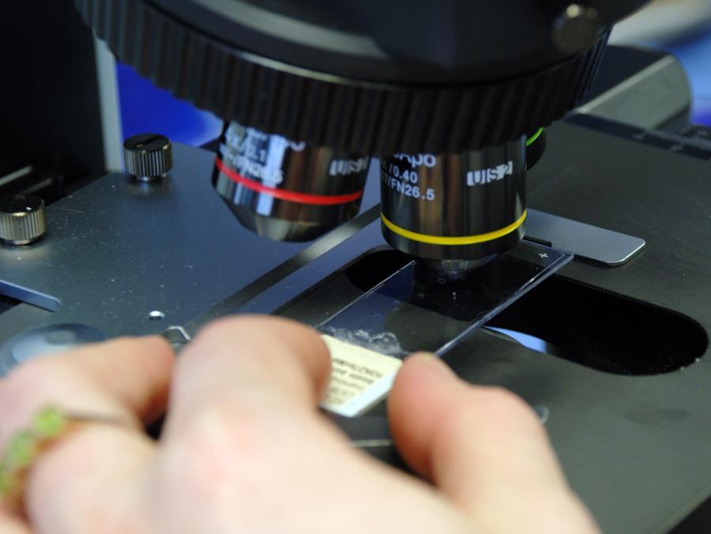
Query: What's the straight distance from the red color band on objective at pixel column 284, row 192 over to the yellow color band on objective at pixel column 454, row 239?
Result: 3.4 centimetres
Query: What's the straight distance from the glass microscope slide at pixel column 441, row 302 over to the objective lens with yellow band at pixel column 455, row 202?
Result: 3.3 centimetres
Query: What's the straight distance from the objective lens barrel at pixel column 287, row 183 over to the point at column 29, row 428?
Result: 6.4 centimetres
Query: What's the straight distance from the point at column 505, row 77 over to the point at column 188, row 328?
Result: 8.2 centimetres
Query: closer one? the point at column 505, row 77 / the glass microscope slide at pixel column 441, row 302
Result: The point at column 505, row 77
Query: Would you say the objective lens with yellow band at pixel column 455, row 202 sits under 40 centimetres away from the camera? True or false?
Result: True
